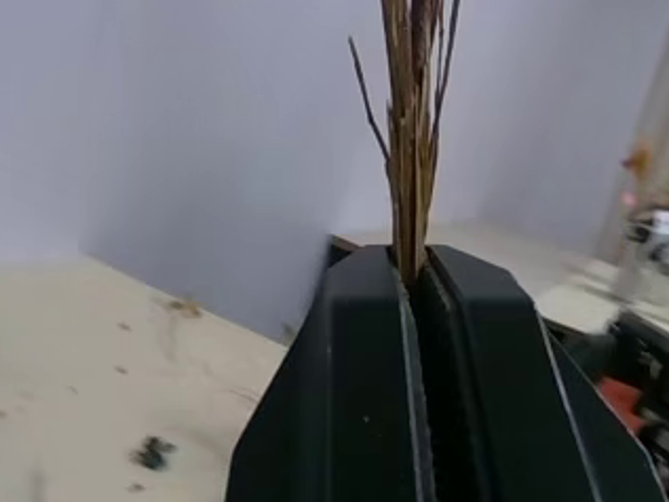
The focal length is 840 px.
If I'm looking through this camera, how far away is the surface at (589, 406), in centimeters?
6.8
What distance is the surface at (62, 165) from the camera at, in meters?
0.843
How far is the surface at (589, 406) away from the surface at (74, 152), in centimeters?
83.9
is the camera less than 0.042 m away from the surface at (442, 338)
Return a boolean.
False
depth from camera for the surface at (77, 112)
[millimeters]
832
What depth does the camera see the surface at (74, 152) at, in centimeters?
84.9
